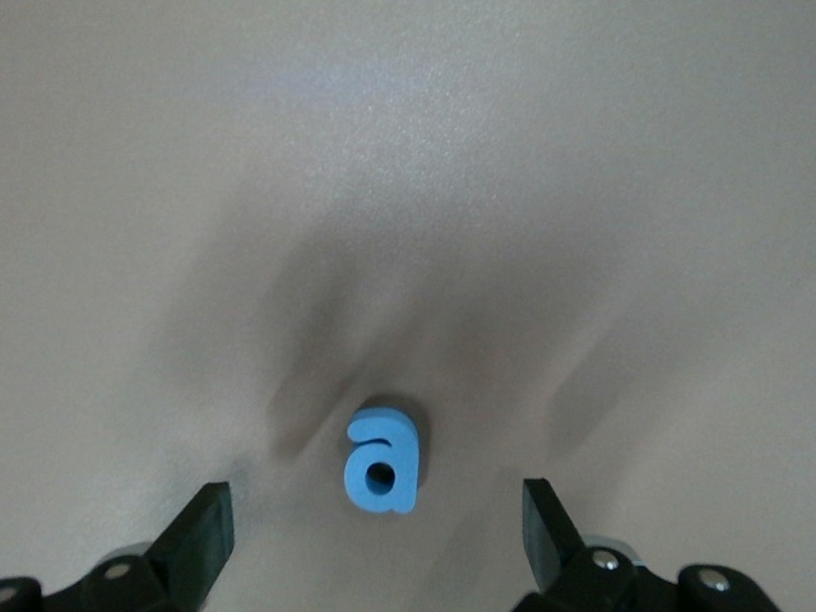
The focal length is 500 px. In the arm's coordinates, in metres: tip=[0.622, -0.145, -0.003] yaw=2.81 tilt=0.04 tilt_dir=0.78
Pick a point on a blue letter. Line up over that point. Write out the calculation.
Blue letter: at (384, 462)
Where the gripper would land: (378, 487)
Error right in the image: about 0.002 m
Error up in the image: about 0.007 m
Image right, in the arm's axes = (cos(yaw), sin(yaw)) = (cos(2.81), sin(2.81)) = (-0.946, 0.326)
Image up, in the arm's axes = (-sin(yaw), cos(yaw)) = (-0.326, -0.946)
Move = error right * image right + error up * image up = 0.002 * (-0.946, 0.326) + 0.007 * (-0.326, -0.946) = (-0.004, -0.006) m
Goal = tip + move = (0.622, -0.145) + (-0.004, -0.006) = (0.618, -0.151) m
Length of the move = sqrt((-0.004)^2 + (-0.006)^2) = 0.007 m
Lined up already (within 0.02 m)? 0.007 < 0.02, so yes
